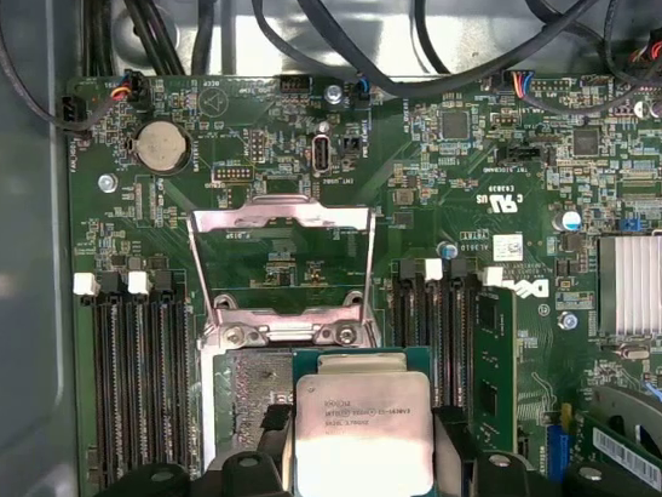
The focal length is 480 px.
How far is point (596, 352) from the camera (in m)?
0.21
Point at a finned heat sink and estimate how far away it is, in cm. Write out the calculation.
Position in the image: (655, 286)
Edge pixels: (656, 235), (658, 333)
Size in pixels = √((658 − 656)² + (333 − 235)²) = 98 px
Physical size ≈ 4.1 cm
Depth = focal length × physical size ÷ size in pixels = 480 × 4.1 ÷ 98 = 20.1 cm
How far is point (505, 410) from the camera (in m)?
0.18
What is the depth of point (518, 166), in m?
0.21
